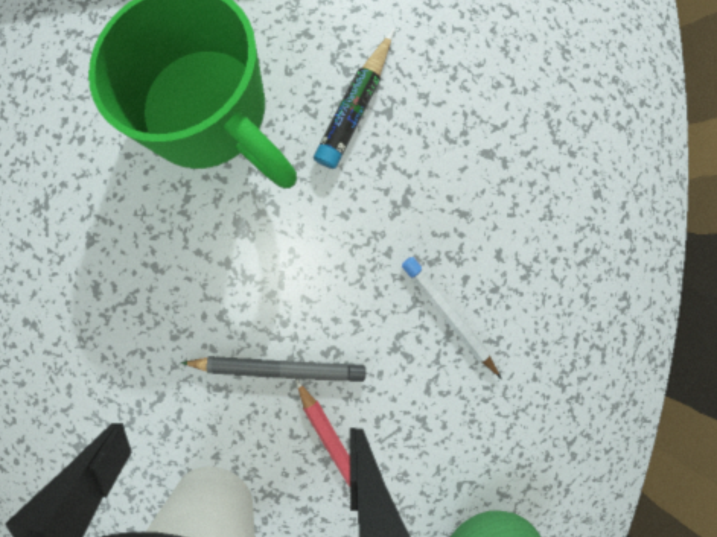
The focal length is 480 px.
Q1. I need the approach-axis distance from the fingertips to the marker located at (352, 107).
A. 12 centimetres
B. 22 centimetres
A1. A

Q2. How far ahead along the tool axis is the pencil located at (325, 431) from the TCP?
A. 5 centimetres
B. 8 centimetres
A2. B

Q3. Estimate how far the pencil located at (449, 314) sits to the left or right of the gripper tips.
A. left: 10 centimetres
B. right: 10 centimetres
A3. B

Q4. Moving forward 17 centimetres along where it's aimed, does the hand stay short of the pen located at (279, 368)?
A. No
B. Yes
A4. A

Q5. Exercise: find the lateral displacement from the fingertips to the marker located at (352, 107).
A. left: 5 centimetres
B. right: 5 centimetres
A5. B

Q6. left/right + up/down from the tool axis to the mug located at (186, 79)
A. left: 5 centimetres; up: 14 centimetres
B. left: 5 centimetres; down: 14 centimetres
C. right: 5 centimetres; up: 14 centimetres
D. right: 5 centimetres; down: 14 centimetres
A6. A

